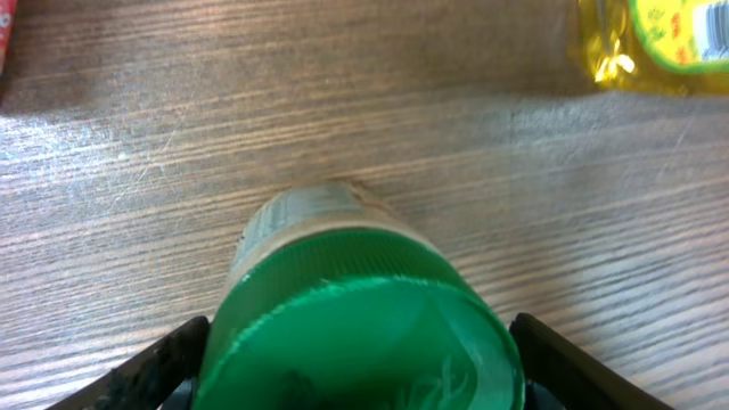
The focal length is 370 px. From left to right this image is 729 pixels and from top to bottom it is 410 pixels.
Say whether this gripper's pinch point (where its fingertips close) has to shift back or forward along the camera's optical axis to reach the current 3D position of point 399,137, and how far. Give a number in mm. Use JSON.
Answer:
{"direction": "forward", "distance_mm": 48}

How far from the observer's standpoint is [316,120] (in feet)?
0.44

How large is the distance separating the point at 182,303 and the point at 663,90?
0.640 feet

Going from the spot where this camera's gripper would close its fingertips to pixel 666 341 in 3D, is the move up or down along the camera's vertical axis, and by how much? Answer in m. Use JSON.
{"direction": "down", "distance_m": 0.041}

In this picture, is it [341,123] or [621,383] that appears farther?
[341,123]

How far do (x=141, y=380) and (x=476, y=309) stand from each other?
0.06 meters

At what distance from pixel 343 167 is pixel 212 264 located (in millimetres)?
62

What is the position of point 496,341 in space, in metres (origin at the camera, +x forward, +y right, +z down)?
(0.074, 0.026, 0.027)

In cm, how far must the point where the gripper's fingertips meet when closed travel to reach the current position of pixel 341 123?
7.7

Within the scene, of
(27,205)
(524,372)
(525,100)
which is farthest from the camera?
(525,100)

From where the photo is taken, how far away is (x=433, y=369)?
0.07 m

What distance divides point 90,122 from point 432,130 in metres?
0.12

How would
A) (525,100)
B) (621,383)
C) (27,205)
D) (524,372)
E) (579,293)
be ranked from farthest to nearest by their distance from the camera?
(579,293), (525,100), (27,205), (524,372), (621,383)

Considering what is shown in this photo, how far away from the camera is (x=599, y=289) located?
18.3 cm

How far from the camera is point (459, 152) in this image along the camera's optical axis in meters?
0.15

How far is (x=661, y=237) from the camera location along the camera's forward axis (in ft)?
0.60

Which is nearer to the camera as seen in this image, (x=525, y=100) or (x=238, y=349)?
(x=238, y=349)

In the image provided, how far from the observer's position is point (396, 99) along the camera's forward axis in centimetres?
13.9

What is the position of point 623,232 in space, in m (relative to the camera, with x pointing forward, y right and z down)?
(0.177, 0.125, 0.013)

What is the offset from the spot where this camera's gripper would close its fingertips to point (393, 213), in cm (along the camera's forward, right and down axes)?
(5.4, 1.2, -3.1)

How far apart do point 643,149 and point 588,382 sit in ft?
0.48

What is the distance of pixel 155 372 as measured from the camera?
6.9 centimetres

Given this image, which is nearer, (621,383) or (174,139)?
(621,383)

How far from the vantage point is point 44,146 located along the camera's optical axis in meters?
0.12

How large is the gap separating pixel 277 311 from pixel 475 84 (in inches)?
4.66

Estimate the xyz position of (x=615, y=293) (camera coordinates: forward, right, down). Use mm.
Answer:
(185, 127, 44)

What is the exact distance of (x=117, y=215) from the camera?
13.0cm
